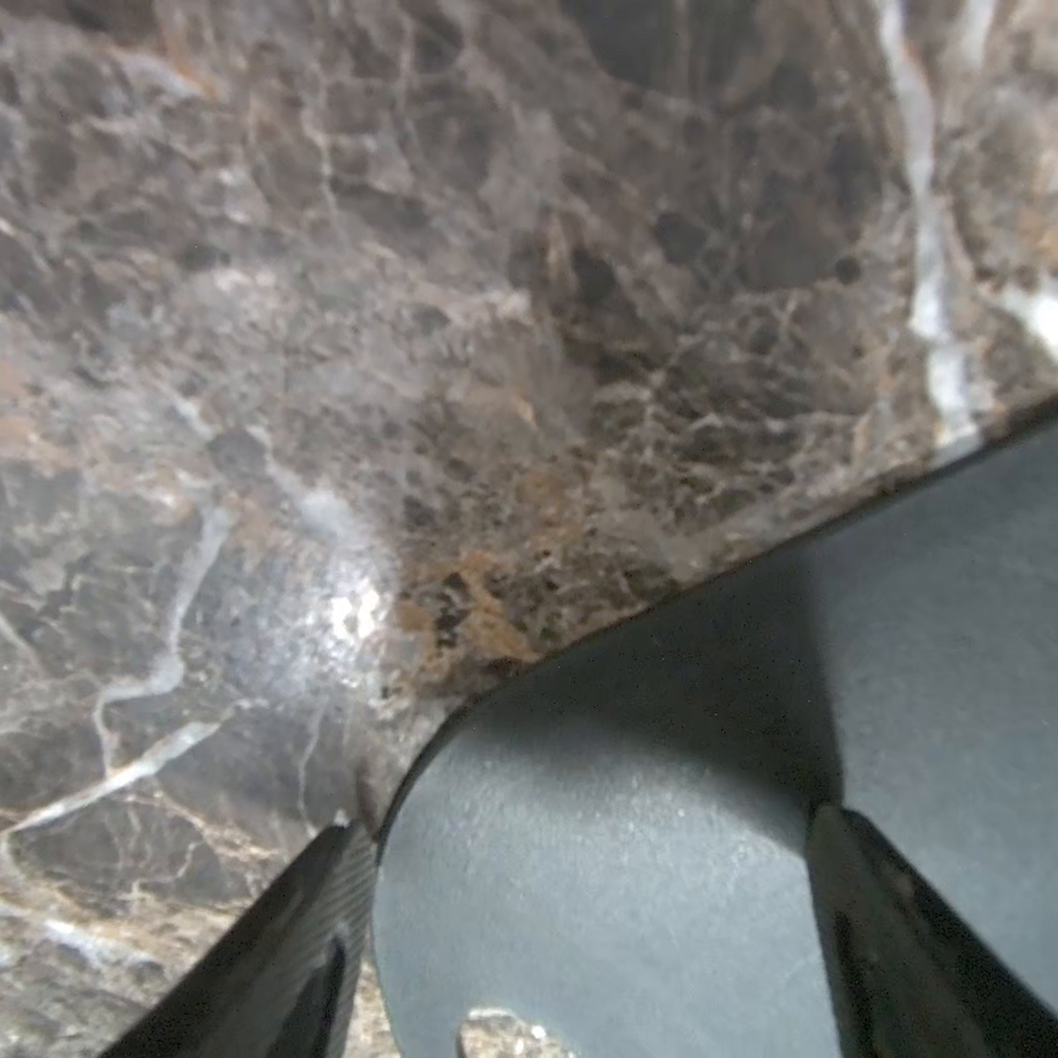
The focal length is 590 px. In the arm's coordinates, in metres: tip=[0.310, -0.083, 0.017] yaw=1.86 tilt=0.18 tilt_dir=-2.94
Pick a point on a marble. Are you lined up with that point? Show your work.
Marble: pixel (299, 346)
Going straight down, the gripper lands at: (580, 832)
Gap right in the image ≈ -0.037 m
Gap up in the image ≈ 0.073 m
Image right, in the arm's axes = (cos(yaw), sin(yaw)) = (cos(1.86), sin(1.86)) = (-0.285, 0.958)
Image up, in the arm's axes = (-sin(yaw), cos(yaw)) = (-0.958, -0.285)
Move = gap right · image right + gap up · image up = -0.037 · (-0.285, 0.958) + 0.073 · (-0.958, -0.285) = (-0.059, -0.056) m
Target = tip + move = (0.310, -0.083) + (-0.059, -0.056) = (0.251, -0.139) m
Length of the move = √((-0.059)² + (-0.056)²) = 0.081 m
Lined up (within 0.02 m)? 0.081 ≥ 0.02, so no
